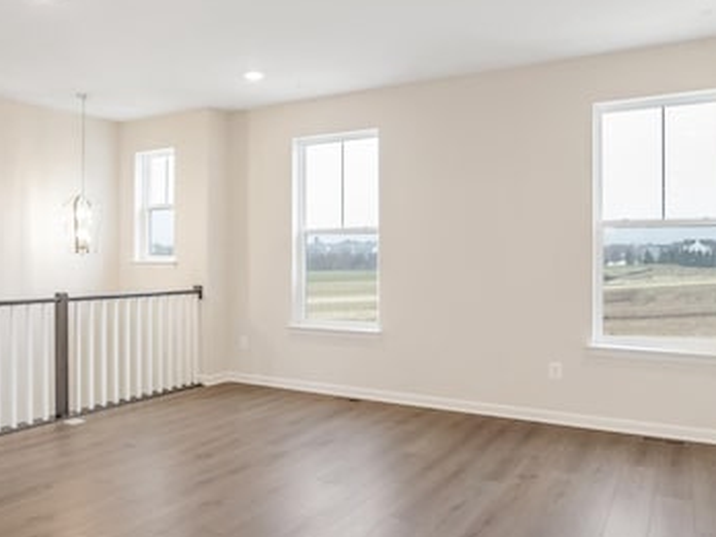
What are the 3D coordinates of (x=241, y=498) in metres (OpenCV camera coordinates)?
(-0.62, 1.22, 3.13)

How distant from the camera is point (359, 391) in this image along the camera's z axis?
5.63 meters

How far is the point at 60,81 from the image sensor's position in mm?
5075

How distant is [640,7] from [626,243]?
5.44 feet

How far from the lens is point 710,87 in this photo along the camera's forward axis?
4522 millimetres

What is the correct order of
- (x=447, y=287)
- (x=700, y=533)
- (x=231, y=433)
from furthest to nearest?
(x=447, y=287) > (x=231, y=433) > (x=700, y=533)

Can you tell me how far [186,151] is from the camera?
6.27m

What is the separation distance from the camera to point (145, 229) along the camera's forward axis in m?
6.73

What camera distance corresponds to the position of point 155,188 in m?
6.72

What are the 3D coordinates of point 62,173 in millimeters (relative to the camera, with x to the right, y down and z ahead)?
(-3097, -988, 6113)

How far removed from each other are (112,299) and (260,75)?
2.30 m

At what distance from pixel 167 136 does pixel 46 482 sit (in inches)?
163

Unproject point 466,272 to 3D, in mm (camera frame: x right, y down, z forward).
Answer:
(866, 45, 5231)

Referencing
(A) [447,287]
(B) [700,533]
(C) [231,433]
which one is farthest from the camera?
(A) [447,287]

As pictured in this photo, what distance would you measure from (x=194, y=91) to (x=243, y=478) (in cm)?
363

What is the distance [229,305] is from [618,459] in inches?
152

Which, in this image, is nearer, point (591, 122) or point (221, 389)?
point (591, 122)

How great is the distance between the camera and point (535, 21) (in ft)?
13.7

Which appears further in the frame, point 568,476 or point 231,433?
point 231,433

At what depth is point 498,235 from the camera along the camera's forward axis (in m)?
5.12

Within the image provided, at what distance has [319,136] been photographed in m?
5.97

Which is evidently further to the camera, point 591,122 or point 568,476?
point 591,122

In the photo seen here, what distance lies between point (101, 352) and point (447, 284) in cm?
305
